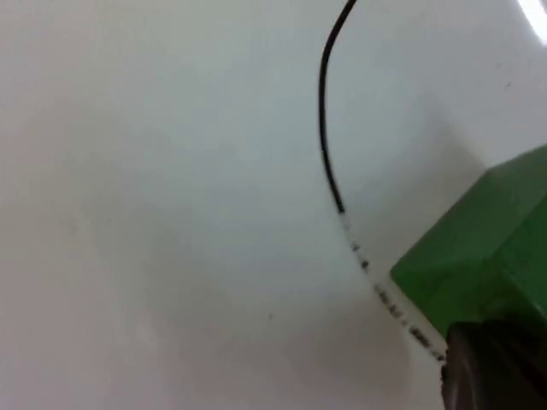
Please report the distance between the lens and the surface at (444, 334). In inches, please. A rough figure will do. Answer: It's about 6 in away.
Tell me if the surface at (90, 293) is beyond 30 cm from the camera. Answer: no
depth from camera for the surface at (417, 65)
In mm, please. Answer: About 181 mm.
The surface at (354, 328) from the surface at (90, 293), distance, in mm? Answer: Best guess: 77 mm.
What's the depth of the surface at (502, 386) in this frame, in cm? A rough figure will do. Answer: Its depth is about 9 cm.
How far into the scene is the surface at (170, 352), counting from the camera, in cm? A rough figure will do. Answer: Looks like 15 cm.
